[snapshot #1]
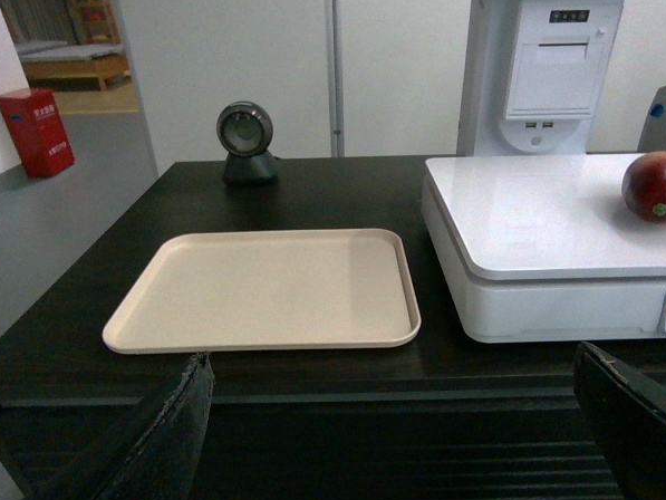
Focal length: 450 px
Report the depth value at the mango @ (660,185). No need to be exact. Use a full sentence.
In camera coordinates, the mango @ (660,185) has a depth of 39 cm.
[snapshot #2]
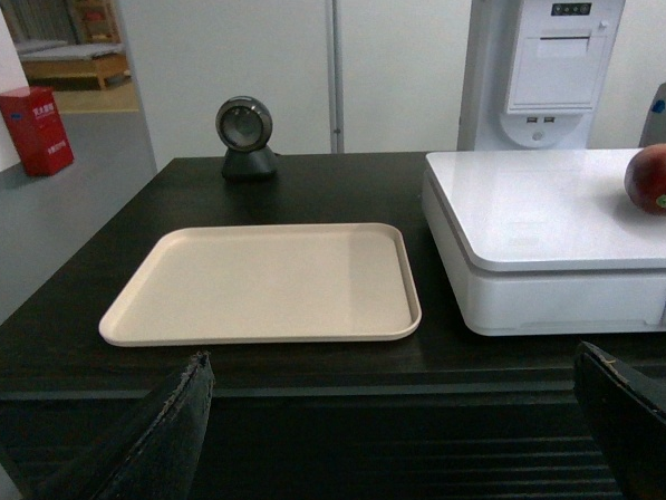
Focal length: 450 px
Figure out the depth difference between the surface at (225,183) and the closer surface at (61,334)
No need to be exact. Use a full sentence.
Measured from the camera, the surface at (225,183) sits behind the surface at (61,334) by 33 cm.
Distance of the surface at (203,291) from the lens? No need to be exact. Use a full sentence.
Judging by eye, the surface at (203,291) is 49 cm from the camera.
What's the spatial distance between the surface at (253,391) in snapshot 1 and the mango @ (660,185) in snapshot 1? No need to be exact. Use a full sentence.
The surface at (253,391) in snapshot 1 and the mango @ (660,185) in snapshot 1 sit about 40 cm from each other.
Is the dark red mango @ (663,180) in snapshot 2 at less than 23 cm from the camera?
no
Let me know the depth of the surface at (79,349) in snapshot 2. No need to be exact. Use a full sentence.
From where the picture was taken, the surface at (79,349) in snapshot 2 is about 42 cm away.
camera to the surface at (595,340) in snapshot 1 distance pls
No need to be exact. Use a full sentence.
Relative to the camera, the surface at (595,340) in snapshot 1 sits at a depth of 39 cm.
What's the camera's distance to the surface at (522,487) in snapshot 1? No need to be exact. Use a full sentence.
Judging by eye, the surface at (522,487) in snapshot 1 is 42 cm from the camera.
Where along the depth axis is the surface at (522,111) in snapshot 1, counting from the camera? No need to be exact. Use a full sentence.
The image puts the surface at (522,111) in snapshot 1 at a depth of 60 cm.
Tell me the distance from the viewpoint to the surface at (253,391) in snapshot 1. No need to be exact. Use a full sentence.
Judging by eye, the surface at (253,391) in snapshot 1 is 39 cm from the camera.
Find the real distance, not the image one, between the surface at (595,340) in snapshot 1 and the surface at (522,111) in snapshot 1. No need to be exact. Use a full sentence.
The direct distance between the surface at (595,340) in snapshot 1 and the surface at (522,111) in snapshot 1 works out to 34 cm.
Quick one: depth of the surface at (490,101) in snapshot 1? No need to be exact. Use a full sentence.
Relative to the camera, the surface at (490,101) in snapshot 1 sits at a depth of 63 cm.
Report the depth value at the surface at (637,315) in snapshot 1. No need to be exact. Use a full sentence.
The z-distance from the camera to the surface at (637,315) in snapshot 1 is 37 cm.
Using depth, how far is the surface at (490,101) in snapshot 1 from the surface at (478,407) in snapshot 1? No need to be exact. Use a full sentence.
The actual distance between the surface at (490,101) in snapshot 1 and the surface at (478,407) in snapshot 1 is close to 44 cm.
